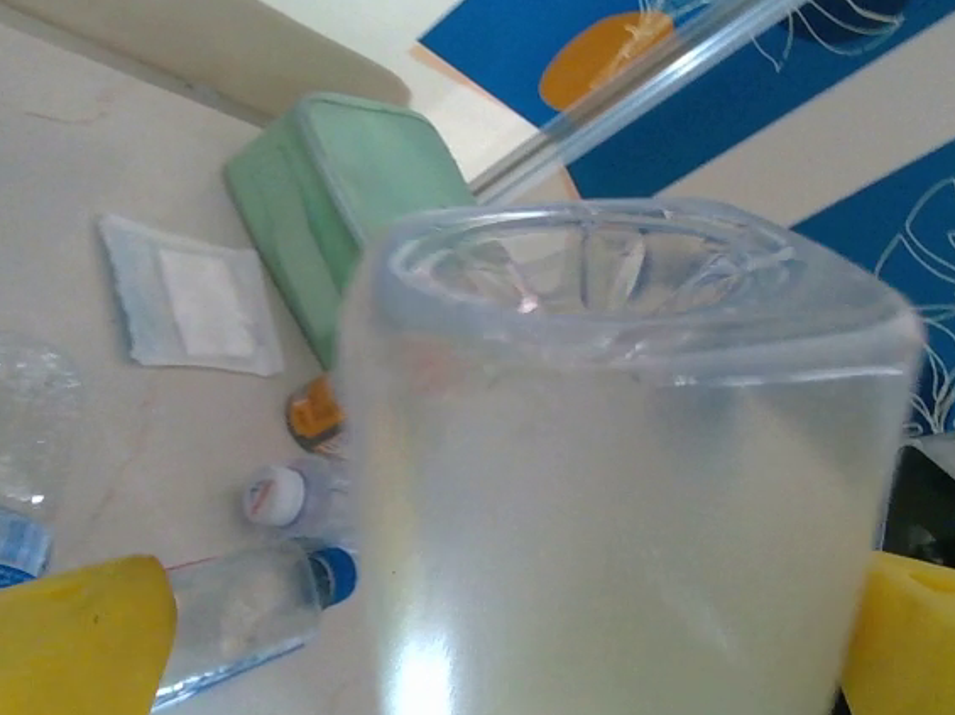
Prompt: What's the along-axis gap between the gripper tips and the bottle at (249, 604)?
Response: 14.7 centimeters.

Prompt: What is the two-direction offset between the gripper axis and the bottle at (249, 604)?
Response: Left: 10.9 centimeters, down: 16.4 centimeters.

